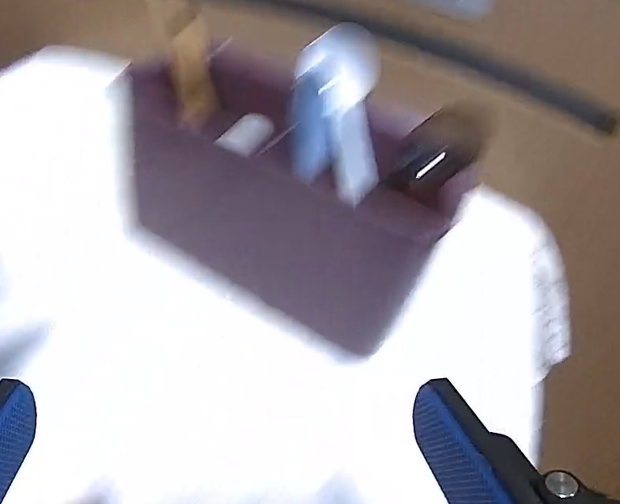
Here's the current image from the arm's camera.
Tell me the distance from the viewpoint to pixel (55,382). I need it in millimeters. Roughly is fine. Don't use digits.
two hundred fourteen millimetres
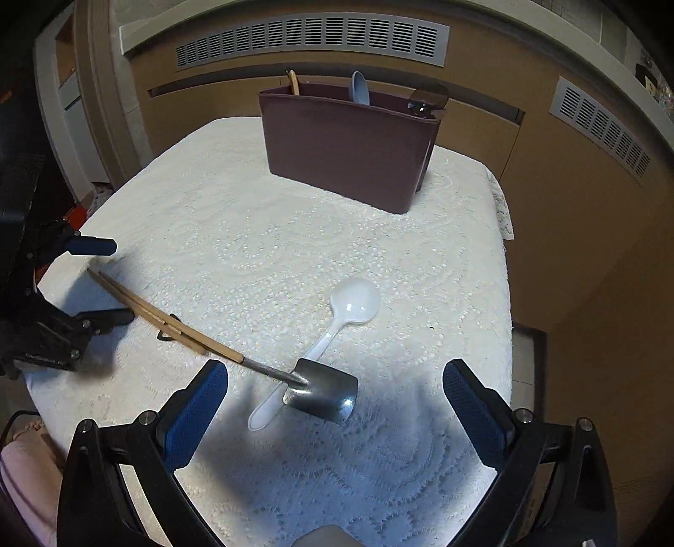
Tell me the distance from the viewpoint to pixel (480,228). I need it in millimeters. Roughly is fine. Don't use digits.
two hundred fifty millimetres
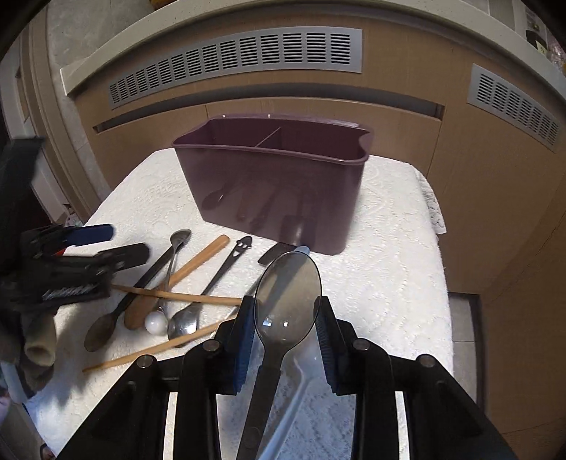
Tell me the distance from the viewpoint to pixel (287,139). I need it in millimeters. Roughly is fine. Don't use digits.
two hundred thirty millimetres
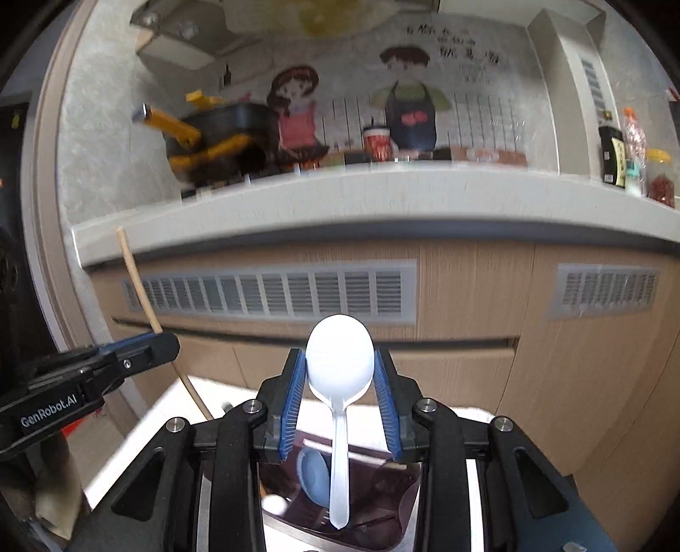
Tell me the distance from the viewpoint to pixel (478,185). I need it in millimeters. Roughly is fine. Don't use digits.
two hundred twenty-one millimetres
